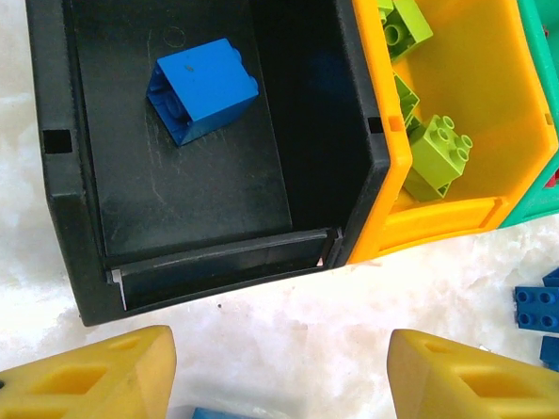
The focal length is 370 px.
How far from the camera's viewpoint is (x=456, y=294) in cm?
25.9

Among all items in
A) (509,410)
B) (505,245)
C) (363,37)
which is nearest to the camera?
(509,410)

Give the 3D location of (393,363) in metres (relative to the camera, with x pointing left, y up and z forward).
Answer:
(-0.028, -0.038, 0.090)

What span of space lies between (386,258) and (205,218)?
0.394ft

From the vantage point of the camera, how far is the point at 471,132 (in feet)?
0.772

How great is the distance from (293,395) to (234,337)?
0.046 metres

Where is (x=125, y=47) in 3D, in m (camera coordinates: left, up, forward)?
(0.080, 0.084, 0.190)

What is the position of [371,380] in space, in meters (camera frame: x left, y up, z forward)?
(-0.055, -0.102, 0.219)

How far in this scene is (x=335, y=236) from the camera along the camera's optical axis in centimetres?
16.9

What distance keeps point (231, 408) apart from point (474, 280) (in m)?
0.194

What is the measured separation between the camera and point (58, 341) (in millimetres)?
159

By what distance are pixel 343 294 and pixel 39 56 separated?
18.4 centimetres

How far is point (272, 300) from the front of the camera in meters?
0.202

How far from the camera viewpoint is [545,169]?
21.1cm

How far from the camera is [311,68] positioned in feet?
0.576

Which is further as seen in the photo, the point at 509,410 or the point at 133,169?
the point at 133,169

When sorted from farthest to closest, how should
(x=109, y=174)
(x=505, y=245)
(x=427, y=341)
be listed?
(x=505, y=245)
(x=109, y=174)
(x=427, y=341)

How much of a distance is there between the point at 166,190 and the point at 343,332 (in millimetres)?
129

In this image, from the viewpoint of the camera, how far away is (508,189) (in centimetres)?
22.0

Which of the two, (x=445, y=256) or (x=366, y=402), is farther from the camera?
(x=445, y=256)

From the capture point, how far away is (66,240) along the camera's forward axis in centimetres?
10.8

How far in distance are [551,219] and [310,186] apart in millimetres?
259

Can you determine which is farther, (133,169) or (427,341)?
(133,169)
